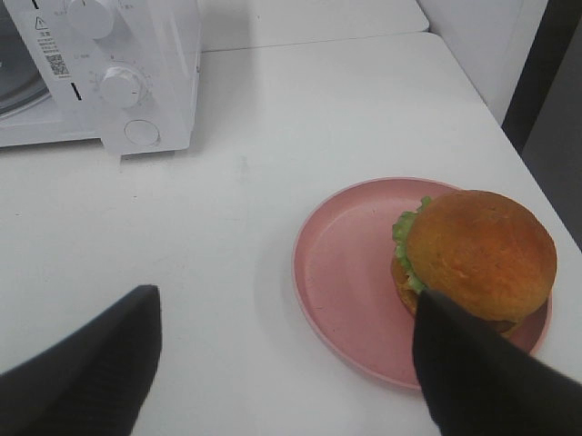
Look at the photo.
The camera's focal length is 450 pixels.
If the camera's axes are x right, y down, z forward, what are the coordinates of the round button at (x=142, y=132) relative to the camera, in mm?
Answer:
(-161, -75, 493)
I need the 3D location of the burger in the camera's coordinate frame (x right, y down, z forward). What is it in mm?
Answer:
(128, 31, 320)
